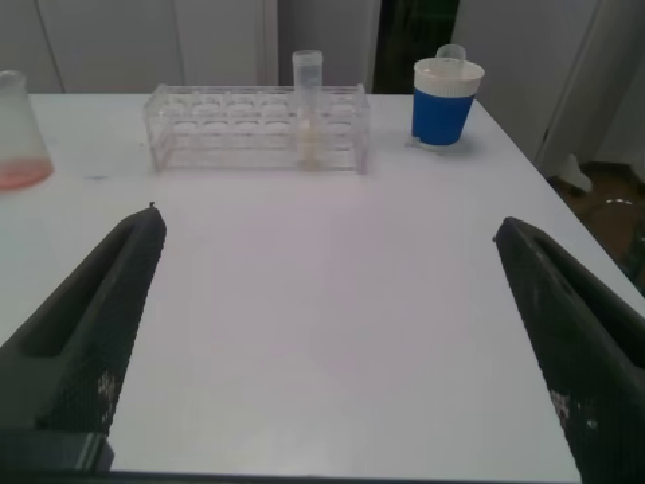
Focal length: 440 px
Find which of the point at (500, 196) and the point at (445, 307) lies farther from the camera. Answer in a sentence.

Seen from the camera, of the point at (500, 196) and the point at (445, 307) the further one is the point at (500, 196).

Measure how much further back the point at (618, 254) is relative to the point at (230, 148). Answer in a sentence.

Behind the point at (230, 148), at a greater camera distance, sits the point at (618, 254), by 983 mm.

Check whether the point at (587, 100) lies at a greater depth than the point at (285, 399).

yes

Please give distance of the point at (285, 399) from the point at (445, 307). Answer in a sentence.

A straight line from the point at (285, 399) to the point at (445, 307) would be 144 mm long.

